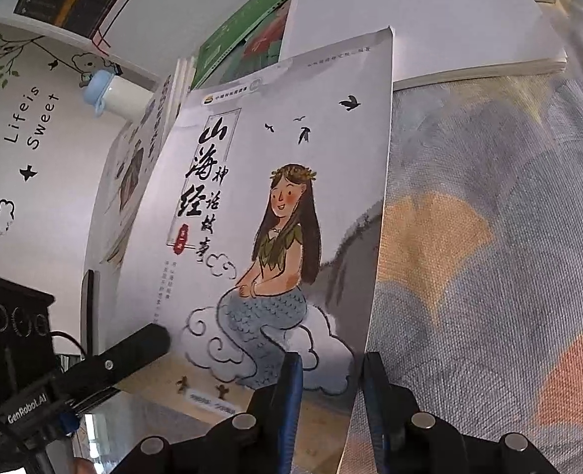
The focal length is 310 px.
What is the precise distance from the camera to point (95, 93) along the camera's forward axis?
15.44 inches

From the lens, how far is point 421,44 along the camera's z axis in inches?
4.81

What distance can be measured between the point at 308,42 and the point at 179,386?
222 millimetres

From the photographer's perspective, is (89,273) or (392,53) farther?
(89,273)

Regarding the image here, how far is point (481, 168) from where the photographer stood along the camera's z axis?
0.305ft

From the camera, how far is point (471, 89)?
0.102 metres

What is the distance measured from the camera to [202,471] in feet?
0.172

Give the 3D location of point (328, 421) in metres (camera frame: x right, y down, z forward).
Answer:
(0.013, 0.073, 0.106)

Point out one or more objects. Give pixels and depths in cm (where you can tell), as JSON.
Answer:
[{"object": "patterned cloth", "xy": [549, 230], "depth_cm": 7.2}, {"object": "white book", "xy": [425, 7]}]

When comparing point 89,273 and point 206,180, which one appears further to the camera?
point 89,273

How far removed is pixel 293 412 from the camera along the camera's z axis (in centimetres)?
8.0

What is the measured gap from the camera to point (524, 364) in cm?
6.7

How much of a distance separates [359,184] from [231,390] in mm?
113

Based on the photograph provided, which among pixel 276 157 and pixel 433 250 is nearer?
pixel 433 250

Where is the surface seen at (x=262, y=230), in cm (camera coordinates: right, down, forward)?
(-1.4, -0.3, 15.1)

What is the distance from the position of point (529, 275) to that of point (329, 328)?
0.254 ft

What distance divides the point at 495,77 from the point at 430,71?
0.031m

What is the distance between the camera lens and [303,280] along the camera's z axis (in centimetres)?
13.1
